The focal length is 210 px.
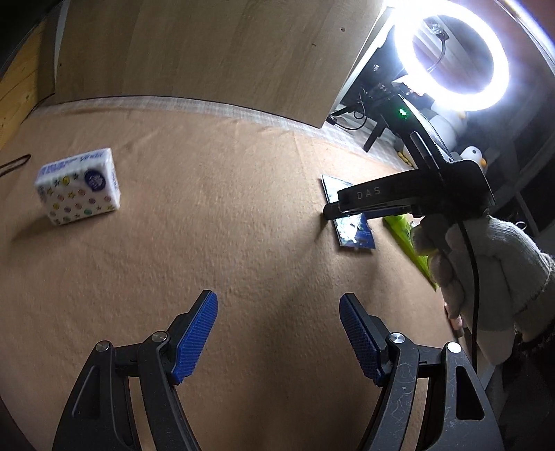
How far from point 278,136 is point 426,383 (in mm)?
413

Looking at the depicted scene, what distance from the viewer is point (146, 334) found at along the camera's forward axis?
0.390 ft

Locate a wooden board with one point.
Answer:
(208, 52)

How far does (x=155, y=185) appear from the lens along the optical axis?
0.181 metres

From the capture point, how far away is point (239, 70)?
26.4cm

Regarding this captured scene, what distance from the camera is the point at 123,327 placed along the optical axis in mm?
113

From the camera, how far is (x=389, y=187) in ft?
0.470

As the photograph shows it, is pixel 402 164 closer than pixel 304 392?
No

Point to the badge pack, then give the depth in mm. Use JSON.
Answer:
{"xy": [356, 231], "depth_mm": 248}

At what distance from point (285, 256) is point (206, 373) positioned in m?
0.122

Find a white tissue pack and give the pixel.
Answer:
(80, 187)

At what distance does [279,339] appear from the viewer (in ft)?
0.512

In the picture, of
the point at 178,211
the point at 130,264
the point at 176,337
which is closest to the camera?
the point at 176,337

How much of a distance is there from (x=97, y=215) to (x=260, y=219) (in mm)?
160

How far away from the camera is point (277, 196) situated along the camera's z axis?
9.19 inches

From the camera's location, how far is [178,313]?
0.449 feet

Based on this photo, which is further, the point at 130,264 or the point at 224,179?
the point at 224,179

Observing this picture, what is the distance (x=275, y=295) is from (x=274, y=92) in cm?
32.4

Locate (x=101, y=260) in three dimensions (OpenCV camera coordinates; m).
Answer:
(-0.142, 0.019, 0.127)

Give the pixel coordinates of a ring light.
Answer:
(451, 59)

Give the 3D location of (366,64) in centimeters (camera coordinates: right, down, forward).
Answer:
(21.3, -42.0, 35.9)
